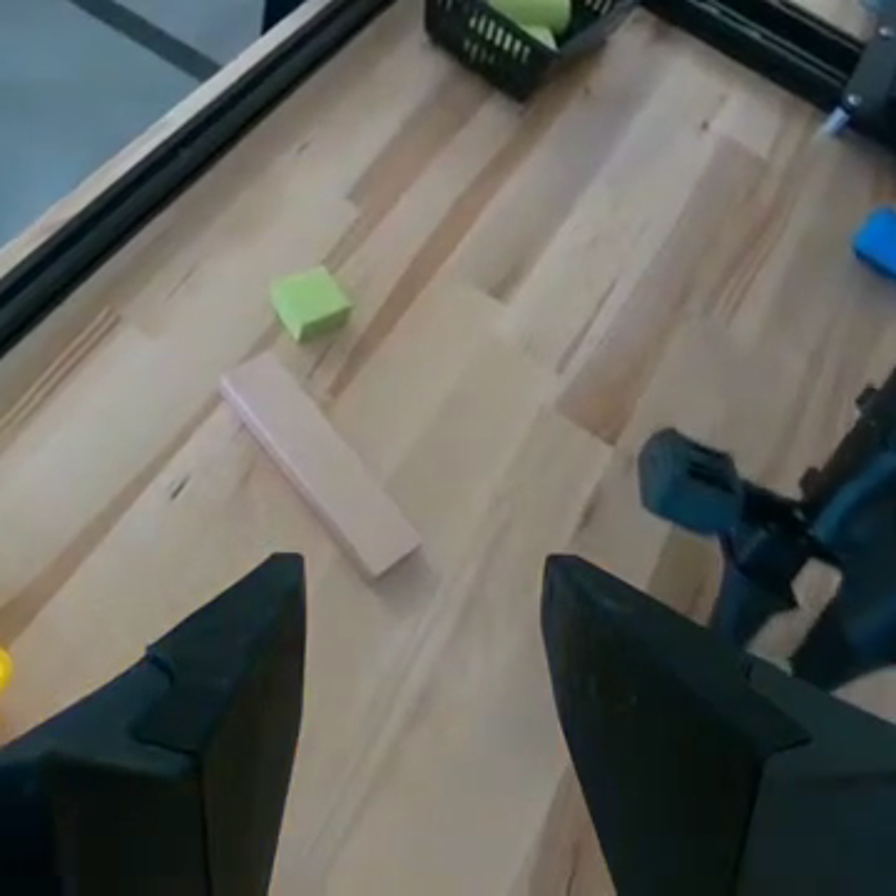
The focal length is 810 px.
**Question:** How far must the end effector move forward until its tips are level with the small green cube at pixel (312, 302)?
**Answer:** 32.7 cm

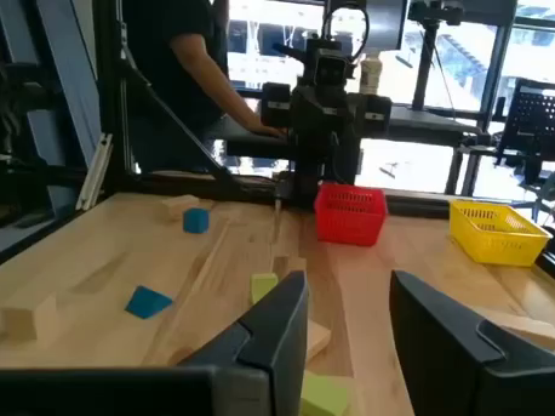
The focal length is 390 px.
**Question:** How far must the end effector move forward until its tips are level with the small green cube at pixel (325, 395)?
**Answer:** 14.1 cm

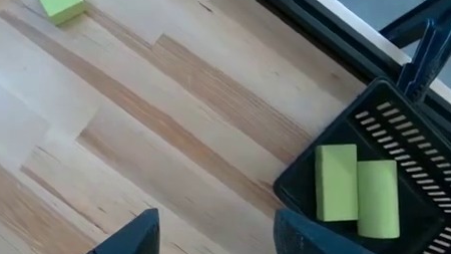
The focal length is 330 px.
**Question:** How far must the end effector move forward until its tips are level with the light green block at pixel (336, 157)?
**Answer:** 14.9 cm

